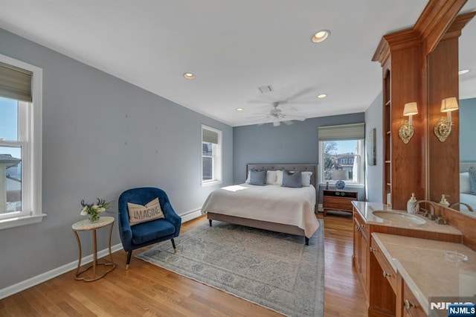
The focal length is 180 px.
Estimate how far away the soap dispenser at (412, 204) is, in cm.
167.9
